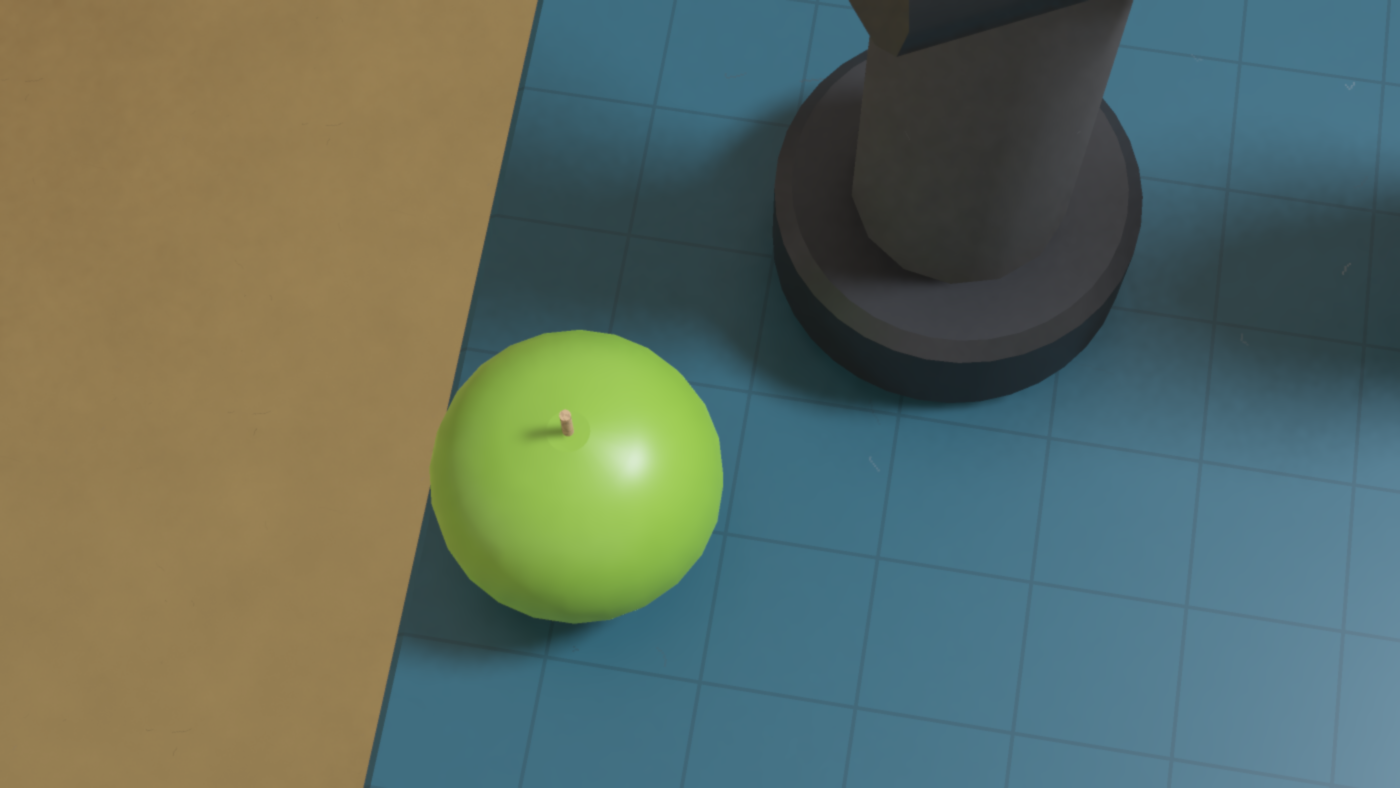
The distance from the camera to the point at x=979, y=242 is 52.3 centimetres.
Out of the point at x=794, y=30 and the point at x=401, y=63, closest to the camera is the point at x=794, y=30.
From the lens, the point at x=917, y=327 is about 54.0 centimetres away.
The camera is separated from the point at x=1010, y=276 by 54.5 centimetres.
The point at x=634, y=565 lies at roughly 50.8 centimetres from the camera.
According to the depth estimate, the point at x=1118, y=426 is 56.8 centimetres from the camera.
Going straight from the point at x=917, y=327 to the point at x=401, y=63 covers 95.0 centimetres.
